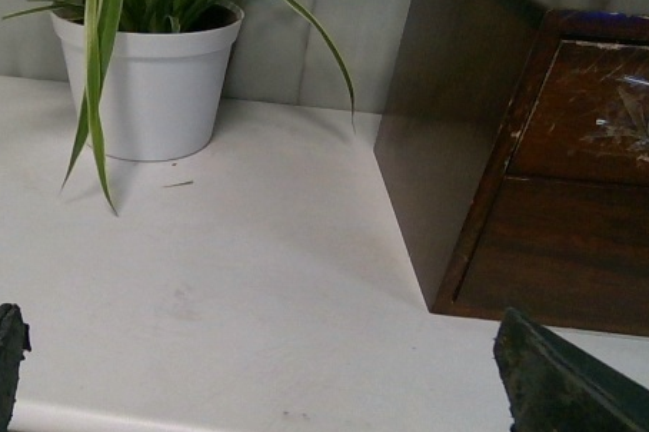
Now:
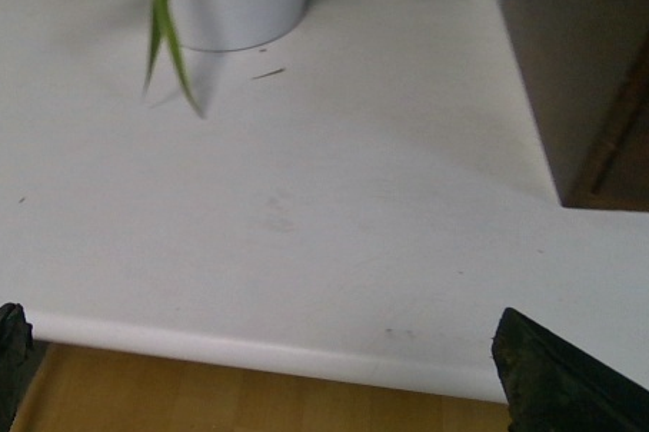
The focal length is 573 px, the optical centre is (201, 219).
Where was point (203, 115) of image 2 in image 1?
[117, 213]
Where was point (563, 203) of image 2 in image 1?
[430, 310]
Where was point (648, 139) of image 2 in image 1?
[491, 255]
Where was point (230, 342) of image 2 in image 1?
[134, 421]
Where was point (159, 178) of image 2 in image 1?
[70, 265]
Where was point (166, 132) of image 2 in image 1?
[79, 225]
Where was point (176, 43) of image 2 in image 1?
[101, 143]
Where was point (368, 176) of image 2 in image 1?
[266, 277]
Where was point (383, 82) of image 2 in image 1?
[280, 201]
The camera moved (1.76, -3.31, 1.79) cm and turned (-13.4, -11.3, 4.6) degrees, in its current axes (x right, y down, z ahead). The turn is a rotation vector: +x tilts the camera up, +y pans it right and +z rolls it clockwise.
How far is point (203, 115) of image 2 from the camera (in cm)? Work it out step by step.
Match in image 1: (117, 213)
Lens distortion: small
With the camera's turn undone = (117, 213) rotated by (13.4, 11.3, -4.6) degrees = (225, 79)
Parallax in y = 79 - 115 = -36 px
Pixels from centre = 79 - 219 = -140 px
Depth = (focal length * move down - pixels from centre * move ahead) / parallax = (573 * (-3.31) - (-140) * 1.79) / (-36) = (-1896.63 - (-250.6)) / (-36) = -1646.03 / (-36) = 45.7 cm
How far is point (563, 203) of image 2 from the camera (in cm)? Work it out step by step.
Match in image 1: (430, 310)
Lens distortion: small
With the camera's turn undone = (430, 310) rotated by (13.4, 11.3, -4.6) degrees = (574, 152)
Parallax in y = 152 - 203 = -51 px
Pixels from centre = 152 - 219 = -67 px
Depth = (focal length * move down - pixels from centre * move ahead) / parallax = (573 * (-3.31) - (-67) * 1.79) / (-51) = (-1896.63 - (-119.93)) / (-51) = -1776.7 / (-51) = 34.8 cm
